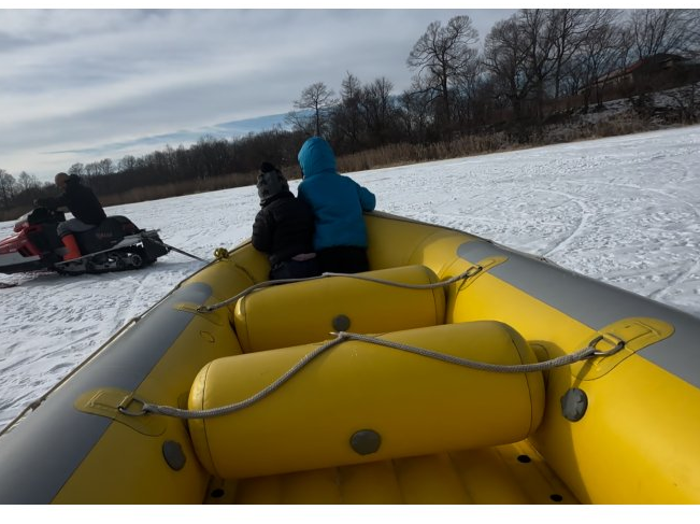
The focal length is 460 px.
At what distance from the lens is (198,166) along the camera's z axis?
3370 centimetres

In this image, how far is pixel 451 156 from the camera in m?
19.6

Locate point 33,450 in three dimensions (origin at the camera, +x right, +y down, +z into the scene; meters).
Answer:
(-0.77, 0.46, 1.09)

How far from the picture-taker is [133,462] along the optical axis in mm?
1172

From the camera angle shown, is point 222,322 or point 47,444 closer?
point 47,444

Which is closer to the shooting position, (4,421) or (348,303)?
(348,303)

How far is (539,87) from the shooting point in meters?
27.3

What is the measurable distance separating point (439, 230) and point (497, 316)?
130 cm

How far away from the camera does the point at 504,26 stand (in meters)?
28.0

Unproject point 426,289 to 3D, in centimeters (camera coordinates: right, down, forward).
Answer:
(35, 13, 217)

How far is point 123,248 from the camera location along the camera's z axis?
19.8ft

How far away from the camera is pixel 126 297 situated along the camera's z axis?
4.91m

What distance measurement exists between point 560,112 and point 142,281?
85.9 feet

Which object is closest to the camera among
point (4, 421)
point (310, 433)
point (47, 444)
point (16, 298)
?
point (47, 444)

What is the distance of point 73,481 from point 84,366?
72 cm

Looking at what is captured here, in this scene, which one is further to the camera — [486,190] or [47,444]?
[486,190]

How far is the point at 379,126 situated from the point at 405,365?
102 feet

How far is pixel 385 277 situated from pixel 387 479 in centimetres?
91

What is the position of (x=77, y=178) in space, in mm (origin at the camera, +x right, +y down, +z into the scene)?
(-3421, -1055, 5616)

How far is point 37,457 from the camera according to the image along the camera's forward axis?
106 centimetres

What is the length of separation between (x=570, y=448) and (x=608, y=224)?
15.6ft

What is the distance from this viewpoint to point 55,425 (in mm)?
1189

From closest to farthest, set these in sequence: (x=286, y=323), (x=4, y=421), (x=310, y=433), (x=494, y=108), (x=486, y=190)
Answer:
1. (x=310, y=433)
2. (x=286, y=323)
3. (x=4, y=421)
4. (x=486, y=190)
5. (x=494, y=108)
